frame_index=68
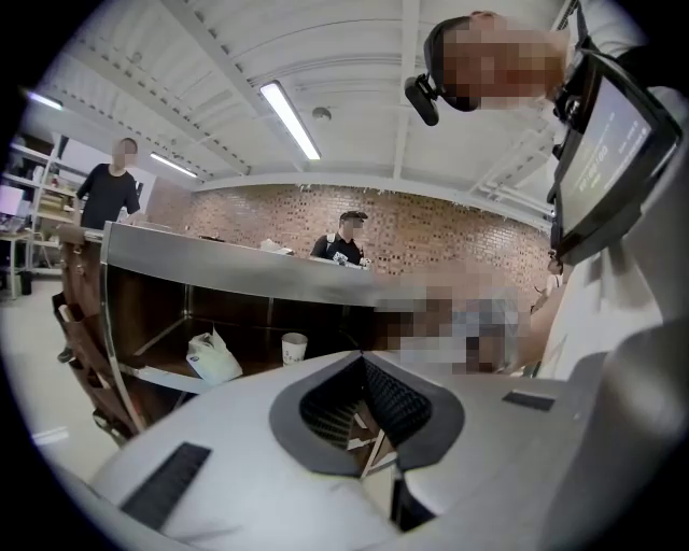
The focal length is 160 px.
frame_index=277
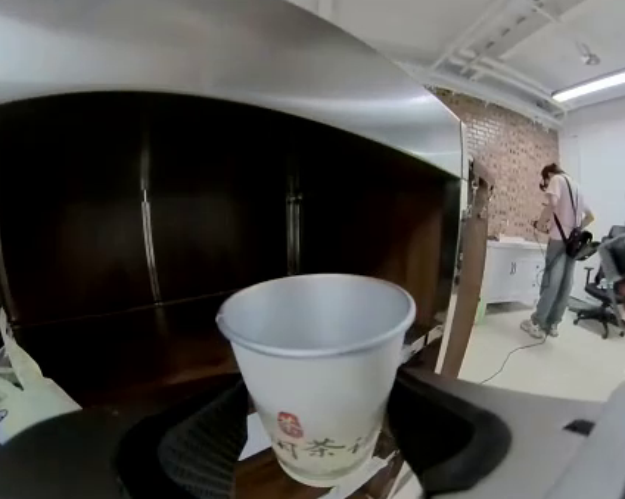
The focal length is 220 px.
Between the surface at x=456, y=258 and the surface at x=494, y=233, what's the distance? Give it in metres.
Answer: approximately 2.90m
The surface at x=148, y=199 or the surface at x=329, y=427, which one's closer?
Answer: the surface at x=329, y=427
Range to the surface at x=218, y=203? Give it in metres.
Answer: approximately 0.48m
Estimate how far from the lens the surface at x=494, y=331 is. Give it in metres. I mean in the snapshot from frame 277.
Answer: approximately 1.74m
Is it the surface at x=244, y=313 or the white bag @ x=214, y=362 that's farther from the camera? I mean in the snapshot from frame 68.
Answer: the surface at x=244, y=313
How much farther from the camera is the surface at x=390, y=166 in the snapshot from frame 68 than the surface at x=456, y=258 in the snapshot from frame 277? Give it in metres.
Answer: 2.02m
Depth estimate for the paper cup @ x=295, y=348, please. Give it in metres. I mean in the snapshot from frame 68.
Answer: approximately 0.39m
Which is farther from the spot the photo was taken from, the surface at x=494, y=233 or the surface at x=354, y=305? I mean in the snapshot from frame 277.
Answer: the surface at x=494, y=233
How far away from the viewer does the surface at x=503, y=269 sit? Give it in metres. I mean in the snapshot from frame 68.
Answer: approximately 2.10m
